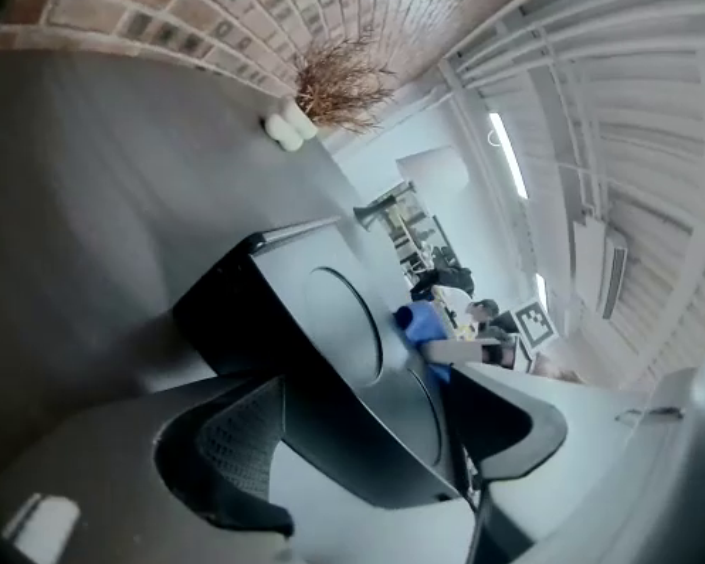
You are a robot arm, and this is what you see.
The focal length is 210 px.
Depth estimate for the spot at (247, 431), please.
Answer:
7.8 cm
Depth estimate for the spot at (317, 109), please.
Answer:
33.6 cm
Depth estimate for the spot at (202, 363), please.
Answer:
11.9 cm
Depth estimate for the spot at (531, 133), please.
Answer:
175.5 cm
Depth estimate for the spot at (470, 237), please.
Answer:
380.0 cm
Depth estimate for the spot at (359, 177), please.
Answer:
328.7 cm
